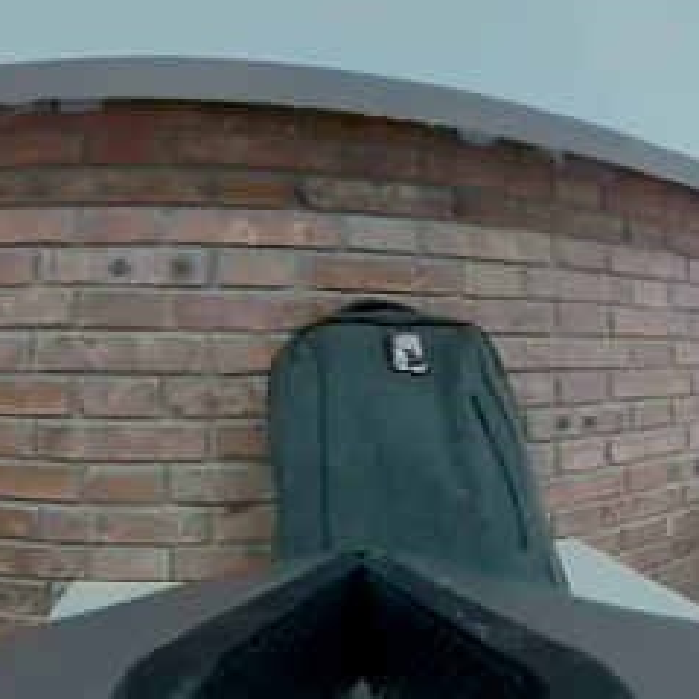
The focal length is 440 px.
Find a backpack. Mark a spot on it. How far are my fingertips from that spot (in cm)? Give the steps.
Where the fingertips would meet: at (375, 546), depth ≈ 11.0 cm
Backpack: at (394, 423), depth ≈ 43.0 cm
Ahead = object depth − fingertip depth = 43.0 − 11.0 = 32.0 cm
Right of the fingertips ≈ 4.1 cm
Down from the fingertips ≈ 2.5 cm
Straight-line distance = √(ahead² + right² + down²) = √(32.0² + 4.1² + 2.5²) = 32.4 cm
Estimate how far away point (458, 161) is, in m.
0.655
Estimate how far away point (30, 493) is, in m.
0.510
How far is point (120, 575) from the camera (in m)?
0.534
